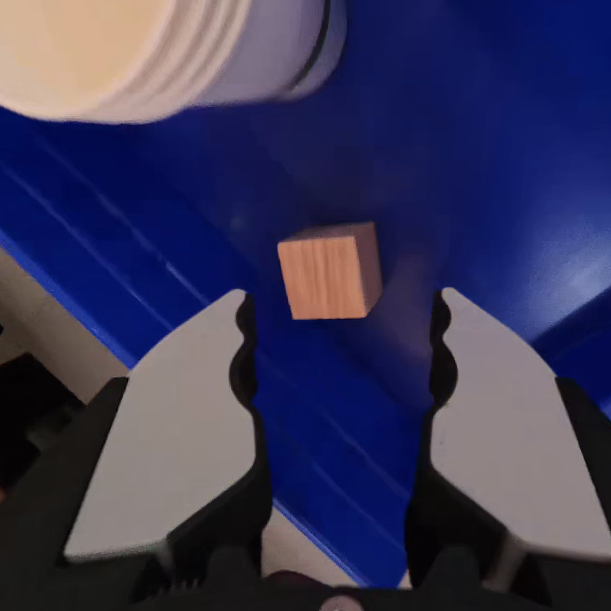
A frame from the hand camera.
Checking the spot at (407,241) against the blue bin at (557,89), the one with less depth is the blue bin at (557,89).
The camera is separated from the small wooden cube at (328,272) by 20 cm.
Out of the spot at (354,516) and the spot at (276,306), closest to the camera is the spot at (354,516).
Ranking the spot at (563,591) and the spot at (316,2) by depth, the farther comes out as the spot at (316,2).
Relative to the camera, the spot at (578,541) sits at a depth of 6 cm.
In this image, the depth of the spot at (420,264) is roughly 22 cm.
